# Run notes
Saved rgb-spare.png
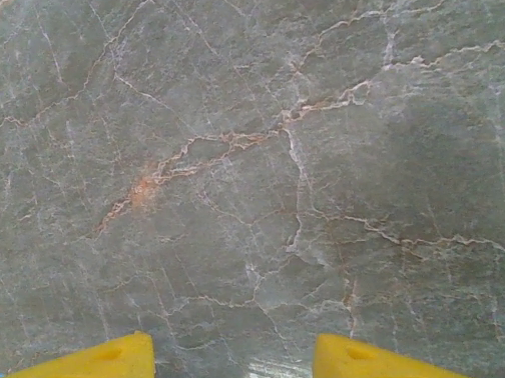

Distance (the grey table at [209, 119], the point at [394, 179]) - 6.3 cm
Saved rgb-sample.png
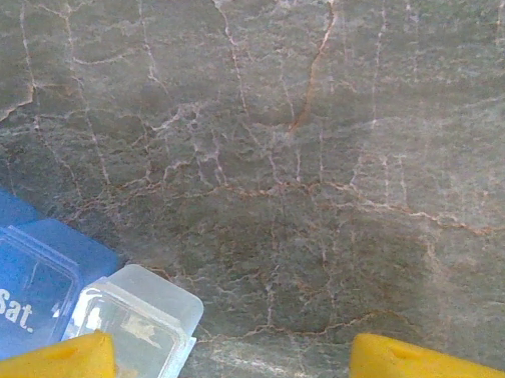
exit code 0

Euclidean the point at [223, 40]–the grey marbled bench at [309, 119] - 3.1 cm
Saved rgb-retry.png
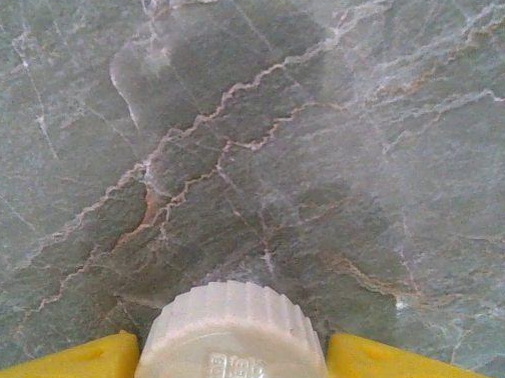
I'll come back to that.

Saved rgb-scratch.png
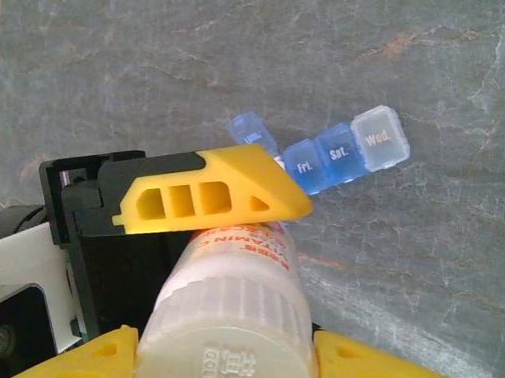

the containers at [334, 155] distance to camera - 28.7 cm
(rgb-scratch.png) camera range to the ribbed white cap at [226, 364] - 7.5 cm
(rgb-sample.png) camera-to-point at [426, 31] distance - 9.7 cm
